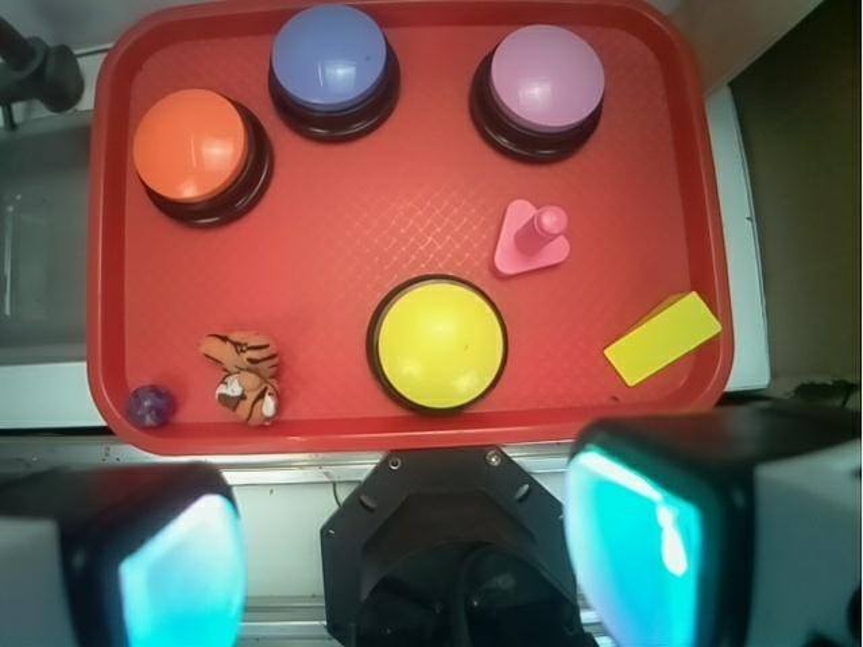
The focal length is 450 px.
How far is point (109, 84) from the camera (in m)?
0.271
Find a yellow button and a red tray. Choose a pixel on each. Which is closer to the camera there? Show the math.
Yellow button: at (438, 341), depth ≈ 24.7 cm
Red tray: at (405, 202), depth ≈ 28.6 cm
Comparison: 24.7 < 28.6
Answer: yellow button
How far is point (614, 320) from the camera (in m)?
0.290
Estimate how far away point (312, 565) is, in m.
0.276
